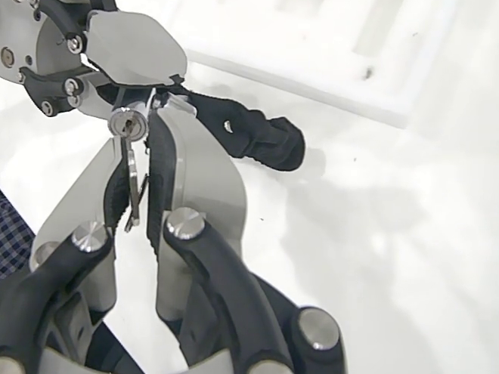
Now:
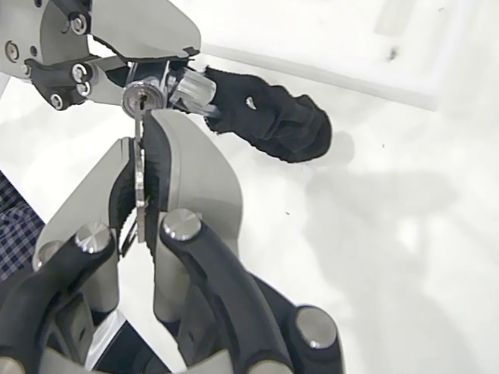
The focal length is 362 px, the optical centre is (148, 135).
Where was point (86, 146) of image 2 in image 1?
[69, 144]
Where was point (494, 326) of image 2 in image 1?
[449, 334]
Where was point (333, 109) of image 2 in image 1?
[309, 124]
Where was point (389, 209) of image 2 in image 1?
[358, 220]
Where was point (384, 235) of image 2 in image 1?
[352, 244]
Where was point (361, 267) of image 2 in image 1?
[328, 273]
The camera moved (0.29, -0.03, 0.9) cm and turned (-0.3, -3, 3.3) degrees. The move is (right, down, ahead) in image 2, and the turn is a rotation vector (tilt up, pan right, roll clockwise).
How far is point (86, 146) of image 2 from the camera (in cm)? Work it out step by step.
Same point in image 1: (69, 144)
Lens distortion: small
Corrected for the turn = (69, 144) rotated by (0.3, 3, -3.3) degrees = (89, 146)
Parallax in x = 89 - 86 = 3 px, too small to triangulate
Estimated depth ≈ 55.8 cm
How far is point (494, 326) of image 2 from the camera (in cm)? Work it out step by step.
Same point in image 1: (449, 334)
Lens distortion: too large to triangulate
Estimated depth ≈ 26.4 cm
